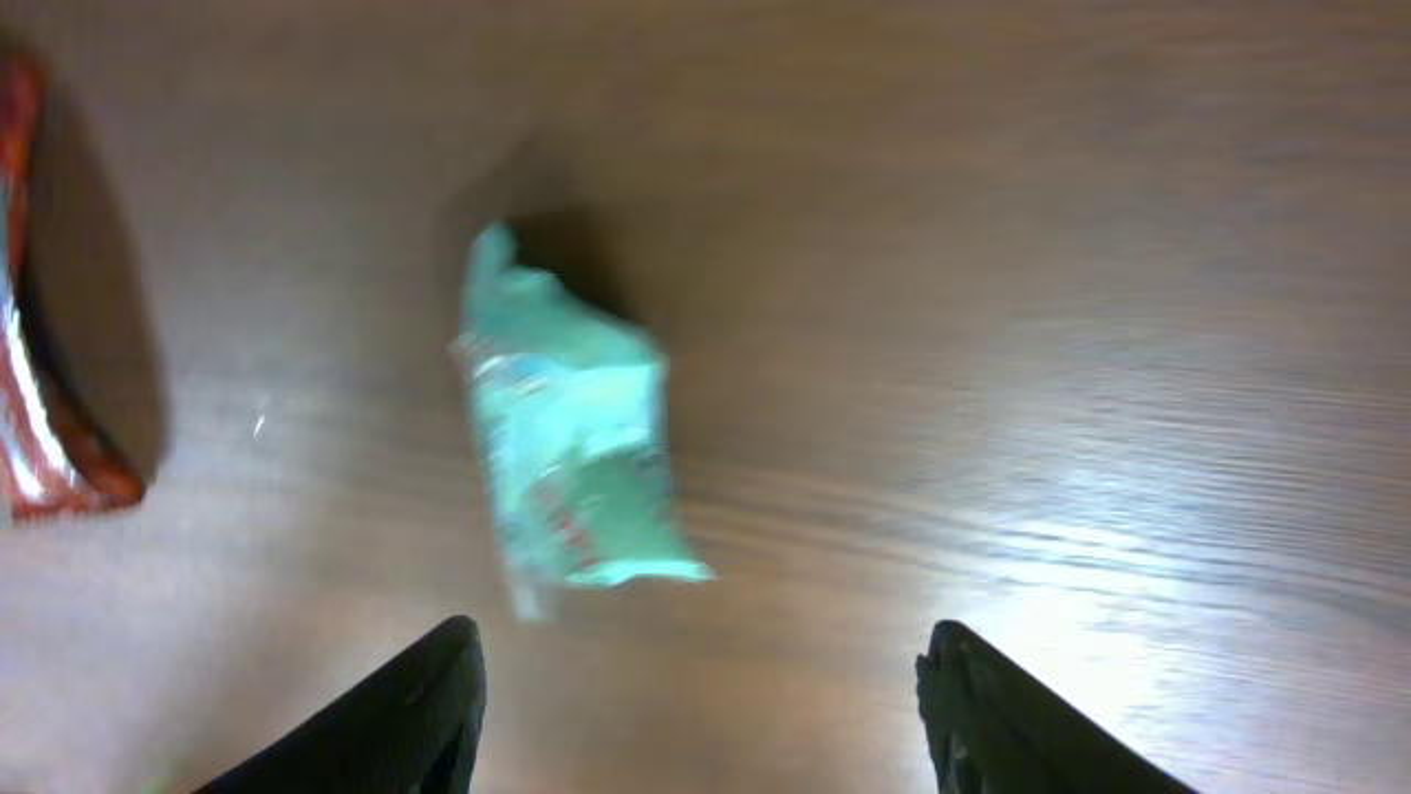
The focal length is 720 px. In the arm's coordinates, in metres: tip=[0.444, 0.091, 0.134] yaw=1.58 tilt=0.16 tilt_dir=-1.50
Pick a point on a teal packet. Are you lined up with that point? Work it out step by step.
Teal packet: at (565, 367)
Where the gripper would land: (775, 312)
Offset right in the image ≈ -0.055 m
Offset up in the image ≈ -0.005 m
Image right, in the arm's axes = (cos(yaw), sin(yaw)) = (cos(1.58), sin(1.58)) = (-0.009, 1.000)
Image up, in the arm's axes = (-sin(yaw), cos(yaw)) = (-1.000, -0.009)
Move = offset right * image right + offset up * image up = -0.055 * (-0.009, 1.000) + (-0.005) * (-1.000, -0.009) = (0.005, -0.055) m
Target = tip + move = (0.444, 0.091) + (0.005, -0.055) = (0.449, 0.036) m
Distance to move = sqrt(0.005^2 + (-0.055)^2) = 0.055 m
Lined up (within 0.02 m)? 0.055 >= 0.02, so no
